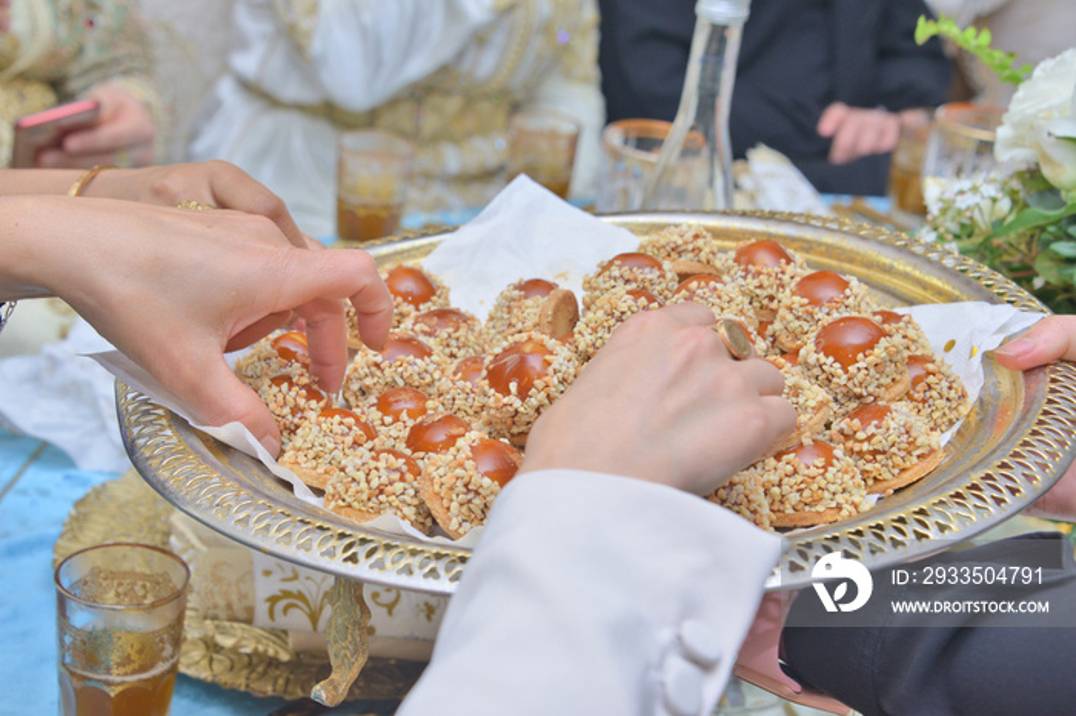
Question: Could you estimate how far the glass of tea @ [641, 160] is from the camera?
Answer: 94.7 cm

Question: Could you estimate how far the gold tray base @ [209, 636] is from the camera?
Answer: 68.9 cm

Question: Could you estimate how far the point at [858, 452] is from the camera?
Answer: 62.7 cm

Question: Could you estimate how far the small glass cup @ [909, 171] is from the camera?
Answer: 100.3 cm

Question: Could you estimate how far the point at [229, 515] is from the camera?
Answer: 57.0 cm

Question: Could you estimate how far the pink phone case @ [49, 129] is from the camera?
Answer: 100.6 cm

